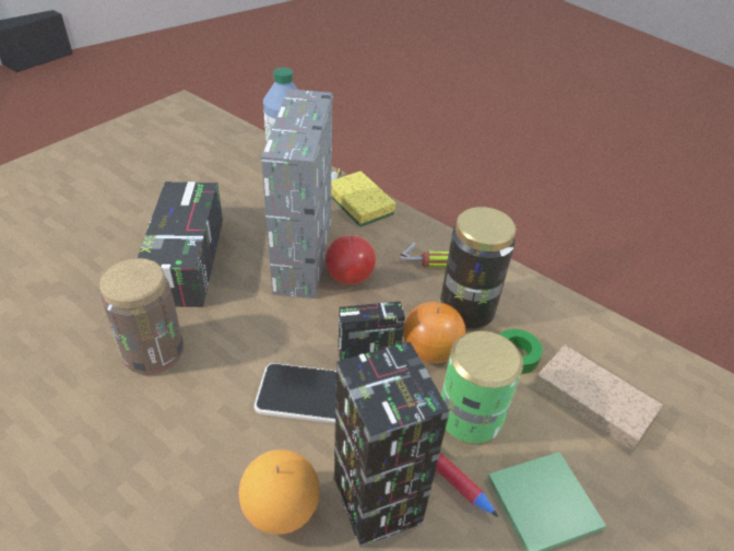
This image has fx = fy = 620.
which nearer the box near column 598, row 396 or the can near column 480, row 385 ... The can
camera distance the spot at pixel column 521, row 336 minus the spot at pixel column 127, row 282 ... 0.116m
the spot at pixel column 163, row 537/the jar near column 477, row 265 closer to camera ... The spot at pixel column 163, row 537
